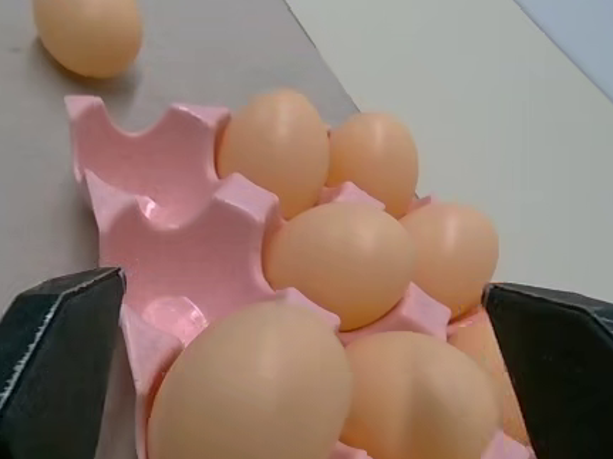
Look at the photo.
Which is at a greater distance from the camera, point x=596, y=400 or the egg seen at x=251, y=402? egg seen at x=251, y=402
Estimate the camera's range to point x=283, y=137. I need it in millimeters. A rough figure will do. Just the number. 190
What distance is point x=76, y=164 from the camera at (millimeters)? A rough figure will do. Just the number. 162
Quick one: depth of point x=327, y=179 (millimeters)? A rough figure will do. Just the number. 210
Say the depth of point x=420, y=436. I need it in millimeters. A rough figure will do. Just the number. 132
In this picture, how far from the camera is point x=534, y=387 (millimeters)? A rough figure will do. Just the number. 87
